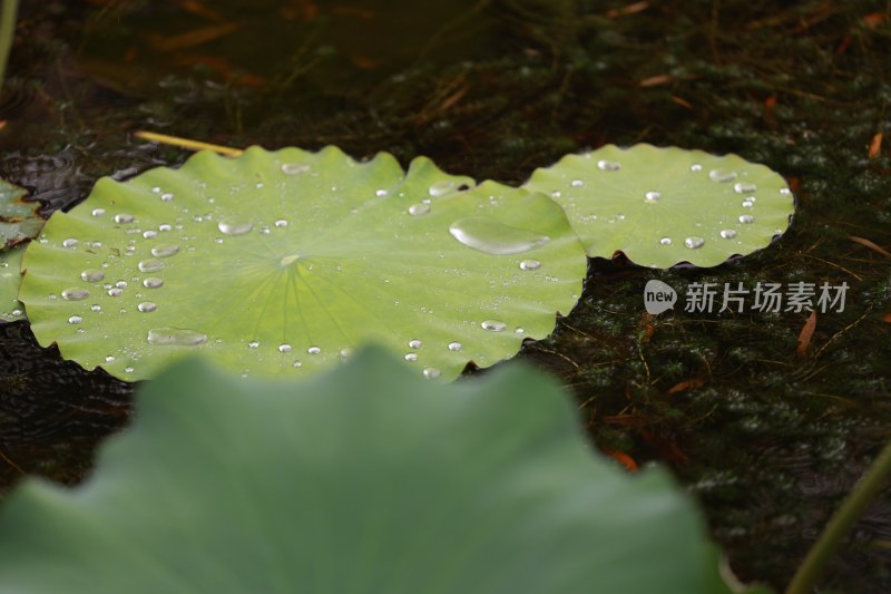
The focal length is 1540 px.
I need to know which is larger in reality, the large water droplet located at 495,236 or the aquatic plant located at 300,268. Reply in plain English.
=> The aquatic plant is the bigger object.
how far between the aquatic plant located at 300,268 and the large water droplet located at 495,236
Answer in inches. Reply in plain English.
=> Looks like 4.4 in.
